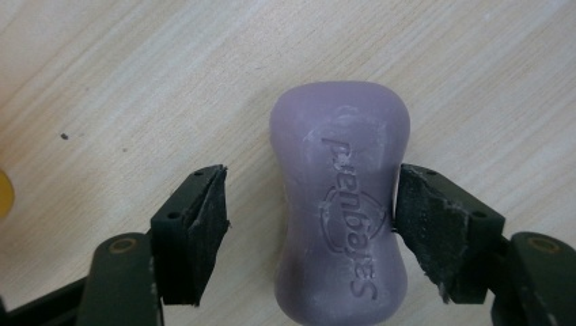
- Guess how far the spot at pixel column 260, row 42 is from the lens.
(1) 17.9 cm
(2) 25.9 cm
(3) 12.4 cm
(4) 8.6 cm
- 3
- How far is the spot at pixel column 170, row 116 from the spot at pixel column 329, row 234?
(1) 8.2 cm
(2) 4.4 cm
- 1
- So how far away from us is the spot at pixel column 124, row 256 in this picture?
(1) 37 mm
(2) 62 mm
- 2
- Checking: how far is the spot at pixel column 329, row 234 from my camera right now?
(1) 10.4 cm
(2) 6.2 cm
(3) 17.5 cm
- 1
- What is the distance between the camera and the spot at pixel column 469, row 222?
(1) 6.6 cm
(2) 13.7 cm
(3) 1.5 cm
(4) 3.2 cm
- 1
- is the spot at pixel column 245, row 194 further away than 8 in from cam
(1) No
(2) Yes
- 1
